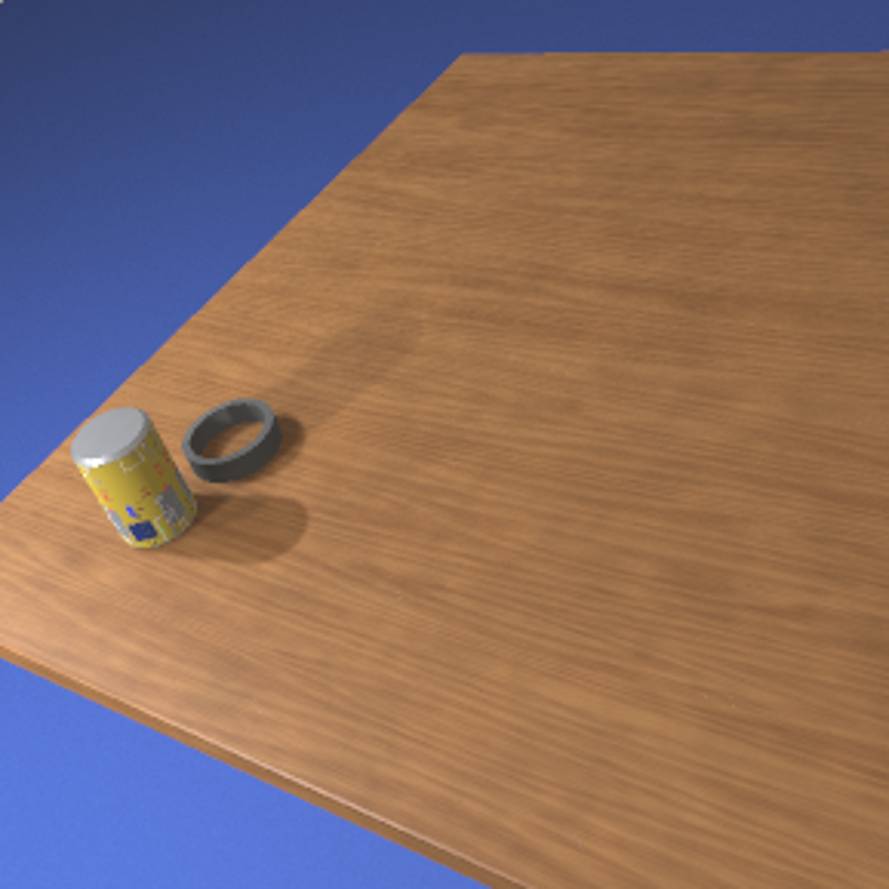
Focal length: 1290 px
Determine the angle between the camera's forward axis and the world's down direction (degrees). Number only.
51
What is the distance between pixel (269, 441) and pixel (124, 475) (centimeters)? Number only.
15.1
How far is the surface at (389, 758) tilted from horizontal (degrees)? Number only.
0
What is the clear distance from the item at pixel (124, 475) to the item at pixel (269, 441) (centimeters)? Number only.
2.0
